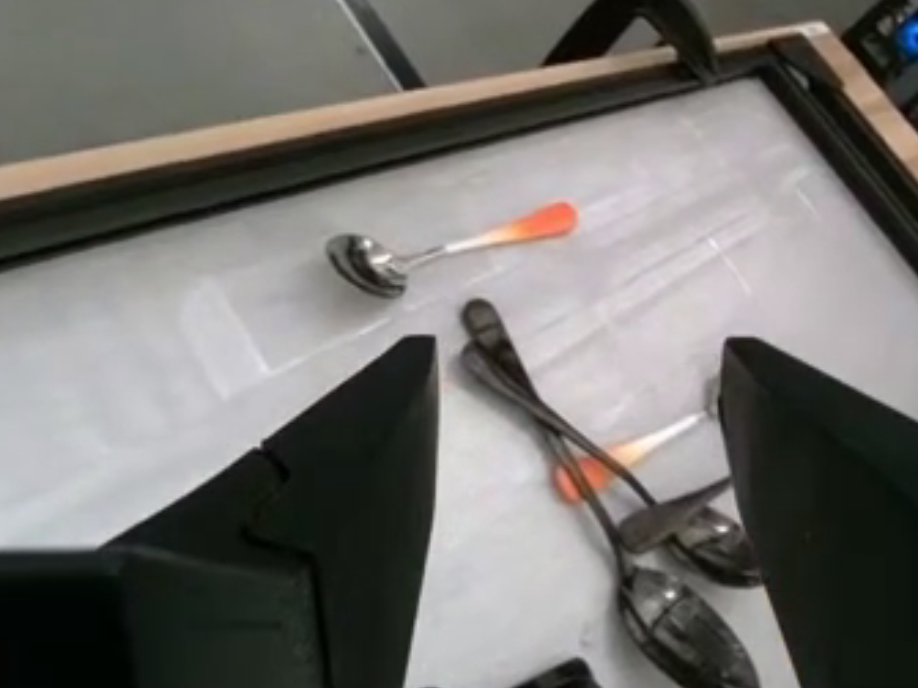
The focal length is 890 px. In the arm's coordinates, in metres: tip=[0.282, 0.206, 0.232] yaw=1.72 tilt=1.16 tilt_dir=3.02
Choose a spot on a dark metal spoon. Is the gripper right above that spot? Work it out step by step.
Dark metal spoon: pixel (713, 544)
Going straight down, the gripper lands: below the picture
Gap right in the picture ≈ 0.227 m
Gap up in the picture ≈ 0.100 m
Picture right, in the arm's axes = (cos(yaw), sin(yaw)) = (cos(1.72), sin(1.72)) = (-0.149, 0.989)
Picture up, in the arm's axes = (-sin(yaw), cos(yaw)) = (-0.989, -0.149)
Move = gap right × picture right + gap up × picture up = 0.227 × (-0.149, 0.989) + 0.100 × (-0.989, -0.149) = (-0.133, 0.210) m
Goal = tip + move = (0.282, 0.206) + (-0.133, 0.210) = (0.149, 0.416) m
Length of the move = √((-0.133)² + 0.210²) = 0.249 m
Lined up (within 0.02 m)? 0.249 ≥ 0.02, so no
